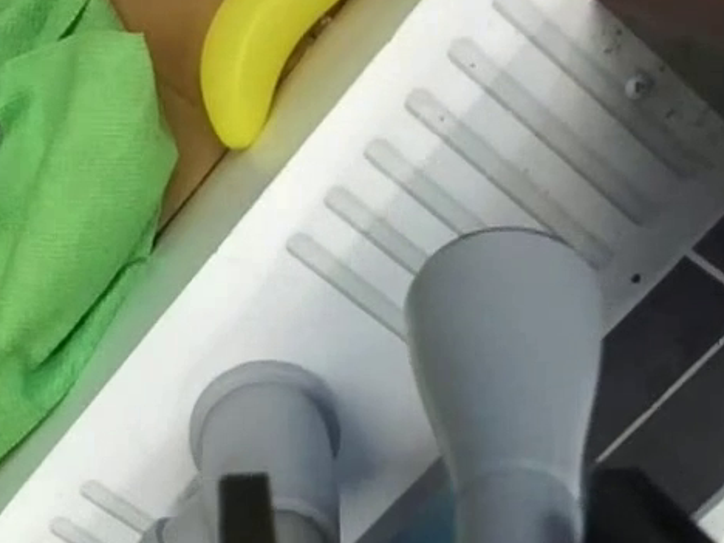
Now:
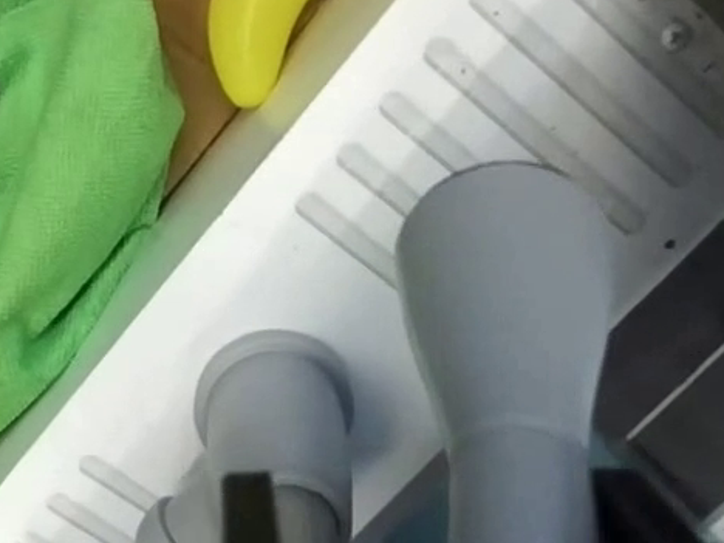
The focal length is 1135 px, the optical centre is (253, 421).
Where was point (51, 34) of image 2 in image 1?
[52, 81]
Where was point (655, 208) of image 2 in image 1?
[621, 244]
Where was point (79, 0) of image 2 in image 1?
[79, 50]
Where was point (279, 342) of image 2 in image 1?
[270, 373]
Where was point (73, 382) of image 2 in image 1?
[74, 411]
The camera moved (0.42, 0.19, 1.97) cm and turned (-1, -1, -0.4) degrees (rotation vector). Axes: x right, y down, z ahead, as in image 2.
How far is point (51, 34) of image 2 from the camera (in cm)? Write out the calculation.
Match in image 1: (52, 81)
Lens distortion: small
With the camera's turn undone = (52, 81) rotated by (1, 1, 0.4) degrees = (74, 59)
Disparity in y = 59 - 34 = 25 px
Pixels from centre = 59 - 421 = -362 px
Depth = (focal length * move down - pixels from centre * move ahead) / disparity = (1135 * 0.19 - (-362) * 1.97) / 25 = (215.65 - (-713.14)) / 25 = 928.79 / 25 = 37.2 cm
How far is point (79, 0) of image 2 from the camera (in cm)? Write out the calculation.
Match in image 1: (79, 50)
Lens distortion: small
With the camera's turn undone = (79, 50) rotated by (1, 1, 0.4) degrees = (101, 28)
Disparity in y = 28 - 0 = 28 px
Pixels from centre = 28 - 421 = -393 px
Depth = (focal length * move down - pixels from centre * move ahead) / disparity = (1135 * 0.19 - (-393) * 1.97) / 28 = (215.65 - (-774.21)) / 28 = 989.86 / 28 = 35.4 cm
